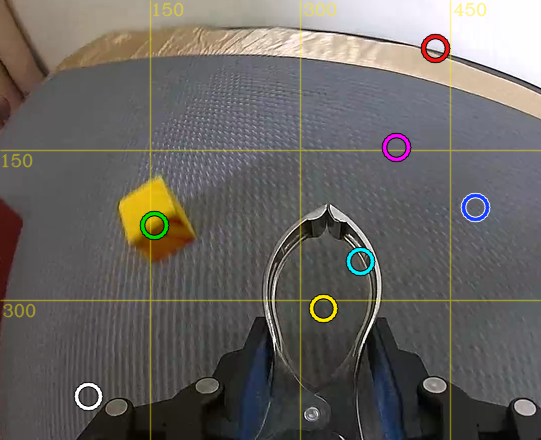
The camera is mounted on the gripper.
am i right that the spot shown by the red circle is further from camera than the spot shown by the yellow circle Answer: yes
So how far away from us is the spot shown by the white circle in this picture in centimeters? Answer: 15.3 centimeters
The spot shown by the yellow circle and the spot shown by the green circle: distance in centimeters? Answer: 9.9 centimeters
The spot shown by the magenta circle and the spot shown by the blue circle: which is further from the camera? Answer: the spot shown by the magenta circle
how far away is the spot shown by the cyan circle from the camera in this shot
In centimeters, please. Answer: 15.2 centimeters
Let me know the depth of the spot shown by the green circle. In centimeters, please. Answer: 16.2 centimeters
